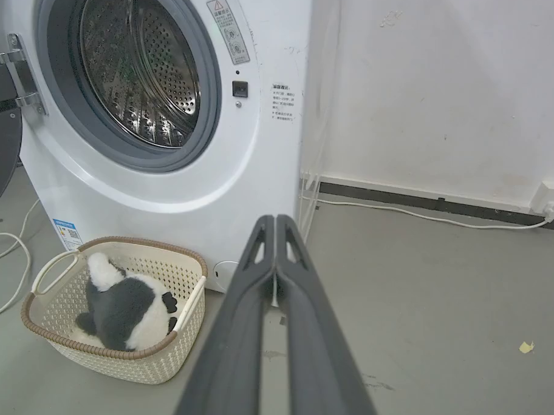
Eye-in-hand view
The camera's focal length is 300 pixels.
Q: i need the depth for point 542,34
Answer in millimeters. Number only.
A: 685
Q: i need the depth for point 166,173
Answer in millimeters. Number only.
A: 551
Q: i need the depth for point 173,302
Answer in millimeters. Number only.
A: 581
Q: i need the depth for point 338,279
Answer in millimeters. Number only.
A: 767
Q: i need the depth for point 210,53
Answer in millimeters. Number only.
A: 405
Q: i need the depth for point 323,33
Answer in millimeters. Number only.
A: 425
